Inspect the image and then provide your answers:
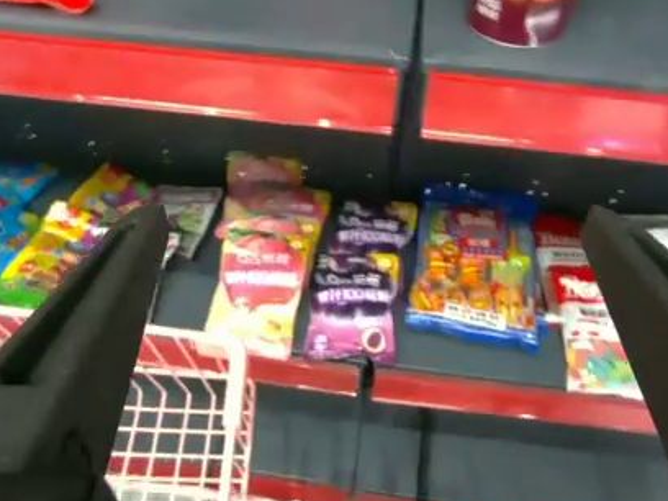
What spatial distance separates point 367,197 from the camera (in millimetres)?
806

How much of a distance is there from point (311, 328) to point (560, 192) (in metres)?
0.42

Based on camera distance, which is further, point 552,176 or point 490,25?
point 552,176

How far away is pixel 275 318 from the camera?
2.137 feet

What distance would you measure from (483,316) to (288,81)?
0.42 metres

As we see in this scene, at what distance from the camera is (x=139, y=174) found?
83.1 centimetres

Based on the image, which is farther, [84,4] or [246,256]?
[246,256]

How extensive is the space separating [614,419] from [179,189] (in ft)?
2.19

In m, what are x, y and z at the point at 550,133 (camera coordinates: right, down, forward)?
(0.128, -0.069, 0.306)

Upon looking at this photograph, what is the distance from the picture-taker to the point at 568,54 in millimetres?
314

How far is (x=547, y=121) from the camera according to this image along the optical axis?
0.30 m

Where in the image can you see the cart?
[200, 410]

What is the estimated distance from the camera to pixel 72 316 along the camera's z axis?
9.1 cm

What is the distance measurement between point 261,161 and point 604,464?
824 mm

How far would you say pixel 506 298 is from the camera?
2.143 ft

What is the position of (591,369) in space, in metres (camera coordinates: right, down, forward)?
(0.308, 0.142, 0.618)

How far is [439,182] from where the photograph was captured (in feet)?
2.53
